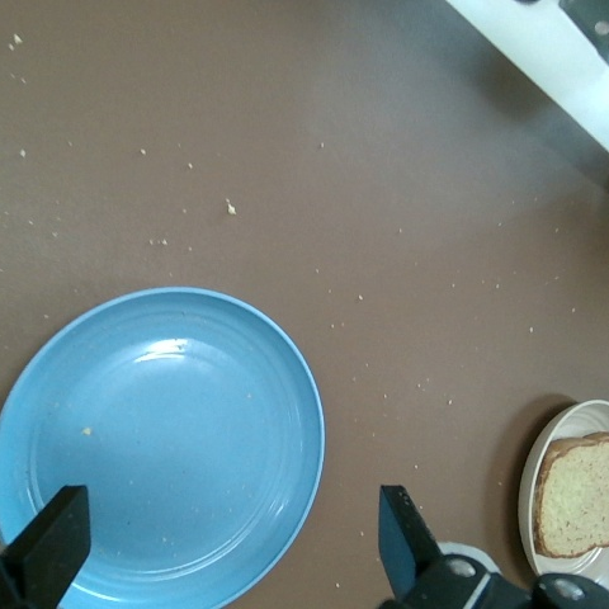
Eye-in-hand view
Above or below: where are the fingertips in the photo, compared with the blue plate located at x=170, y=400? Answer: In the photo, the fingertips are below the blue plate located at x=170, y=400.
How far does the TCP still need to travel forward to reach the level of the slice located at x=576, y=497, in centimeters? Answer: Looks like 29.0 centimeters.
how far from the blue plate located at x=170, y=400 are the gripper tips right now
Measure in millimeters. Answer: 148 millimeters.
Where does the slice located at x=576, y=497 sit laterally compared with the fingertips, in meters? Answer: 0.305 meters right, roughly.
